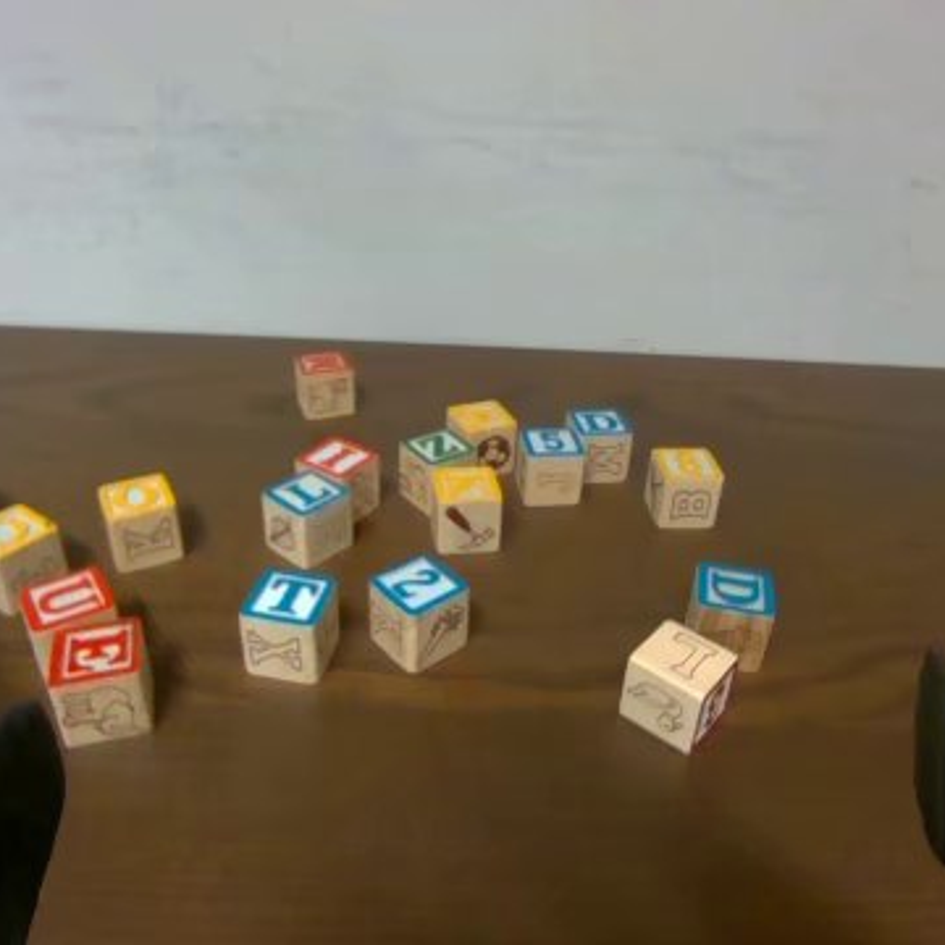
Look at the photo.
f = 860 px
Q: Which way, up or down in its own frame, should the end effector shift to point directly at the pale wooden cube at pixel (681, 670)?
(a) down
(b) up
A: a
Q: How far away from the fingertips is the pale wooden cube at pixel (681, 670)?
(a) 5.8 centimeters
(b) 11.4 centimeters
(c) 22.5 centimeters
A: c
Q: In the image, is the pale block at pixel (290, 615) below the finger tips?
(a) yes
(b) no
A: b
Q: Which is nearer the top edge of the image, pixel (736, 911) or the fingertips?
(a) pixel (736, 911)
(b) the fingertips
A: b
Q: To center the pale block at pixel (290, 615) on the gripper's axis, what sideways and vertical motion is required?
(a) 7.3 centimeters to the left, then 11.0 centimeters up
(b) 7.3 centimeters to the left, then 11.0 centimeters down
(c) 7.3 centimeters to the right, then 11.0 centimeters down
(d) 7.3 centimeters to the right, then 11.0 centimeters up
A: b
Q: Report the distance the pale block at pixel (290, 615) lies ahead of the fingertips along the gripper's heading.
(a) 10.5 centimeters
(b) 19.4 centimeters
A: b
